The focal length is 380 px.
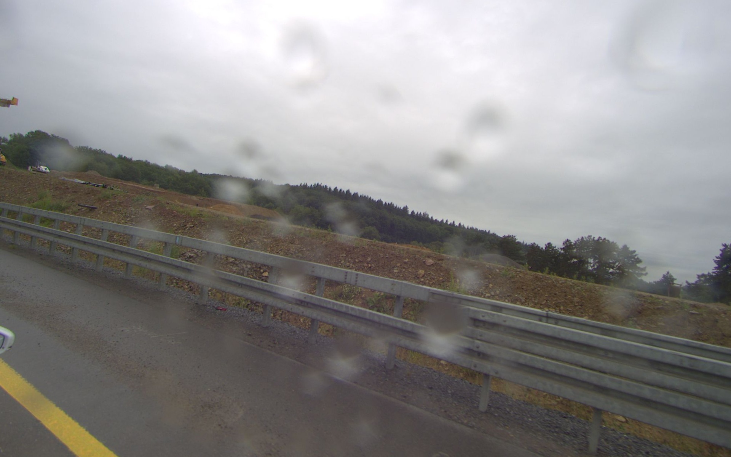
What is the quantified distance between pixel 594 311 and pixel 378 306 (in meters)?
5.87

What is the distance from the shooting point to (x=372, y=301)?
11.6 metres

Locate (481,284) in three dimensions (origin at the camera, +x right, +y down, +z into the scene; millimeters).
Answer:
(3521, 1371, 11620)

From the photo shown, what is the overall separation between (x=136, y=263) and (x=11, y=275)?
2108mm

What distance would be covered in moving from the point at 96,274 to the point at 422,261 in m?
9.16

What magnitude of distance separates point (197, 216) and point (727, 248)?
8513cm

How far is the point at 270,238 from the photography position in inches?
646

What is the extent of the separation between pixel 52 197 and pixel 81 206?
4.74 m

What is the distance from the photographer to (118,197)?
80.9 ft

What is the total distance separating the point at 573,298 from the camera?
34.6 feet

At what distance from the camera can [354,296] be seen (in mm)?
11886

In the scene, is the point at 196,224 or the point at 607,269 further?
the point at 607,269

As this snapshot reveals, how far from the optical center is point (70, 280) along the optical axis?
292 inches

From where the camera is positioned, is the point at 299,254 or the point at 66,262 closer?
the point at 66,262

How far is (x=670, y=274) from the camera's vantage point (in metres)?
74.8

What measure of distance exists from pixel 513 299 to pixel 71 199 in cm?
2937

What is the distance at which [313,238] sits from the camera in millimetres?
16162

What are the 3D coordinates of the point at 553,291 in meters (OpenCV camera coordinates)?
(5.41, 1.48, 10.89)

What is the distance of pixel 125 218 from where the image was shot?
20708mm

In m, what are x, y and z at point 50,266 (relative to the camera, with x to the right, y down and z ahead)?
(-7.34, 0.62, 8.73)

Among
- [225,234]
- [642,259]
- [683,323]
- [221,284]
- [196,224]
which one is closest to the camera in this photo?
[221,284]

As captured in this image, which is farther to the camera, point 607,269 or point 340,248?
point 607,269

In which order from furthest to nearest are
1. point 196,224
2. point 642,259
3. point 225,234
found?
point 642,259, point 196,224, point 225,234
